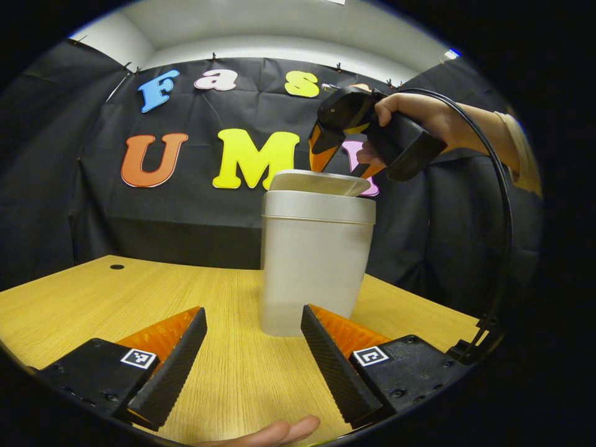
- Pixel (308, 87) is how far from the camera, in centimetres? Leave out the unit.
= 83.1
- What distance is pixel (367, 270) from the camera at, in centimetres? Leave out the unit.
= 80.1
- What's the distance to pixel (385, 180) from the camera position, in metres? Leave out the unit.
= 0.857
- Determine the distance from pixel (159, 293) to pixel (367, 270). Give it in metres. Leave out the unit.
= 0.765
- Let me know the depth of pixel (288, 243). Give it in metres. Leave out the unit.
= 0.285
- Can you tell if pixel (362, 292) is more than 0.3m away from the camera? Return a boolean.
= true
